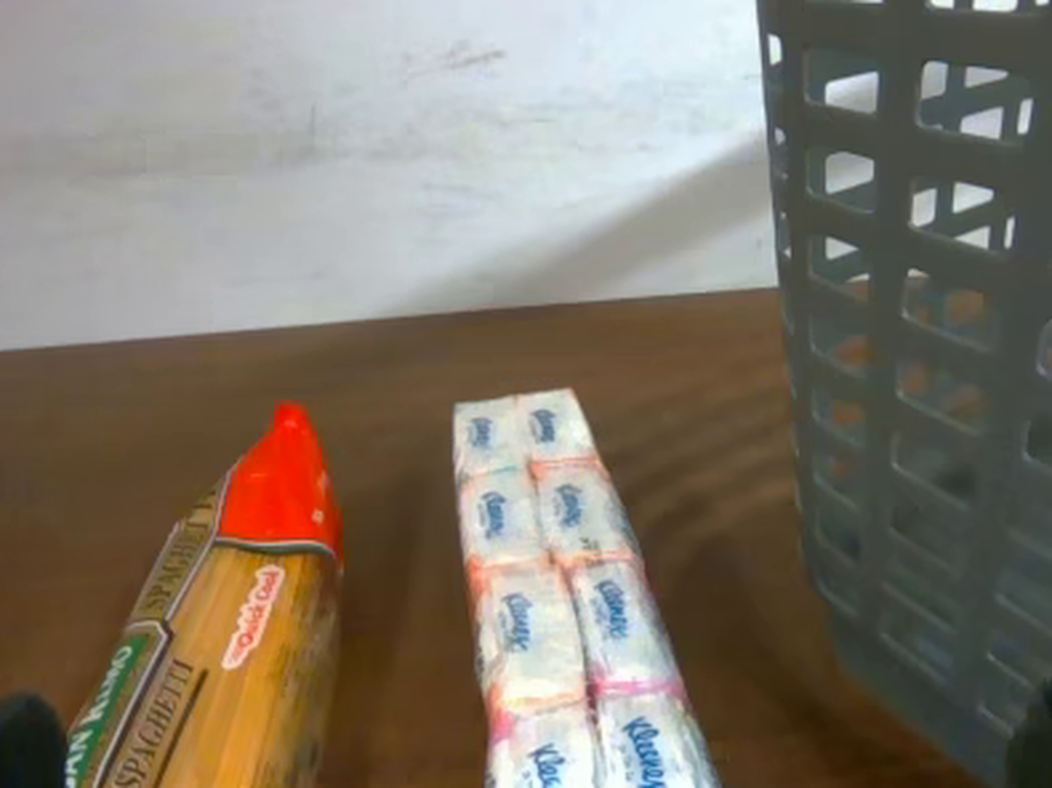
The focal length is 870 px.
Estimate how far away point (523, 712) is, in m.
0.23
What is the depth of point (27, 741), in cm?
7.7
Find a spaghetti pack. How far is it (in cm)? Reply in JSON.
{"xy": [219, 698], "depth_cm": 28.4}
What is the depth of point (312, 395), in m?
0.54
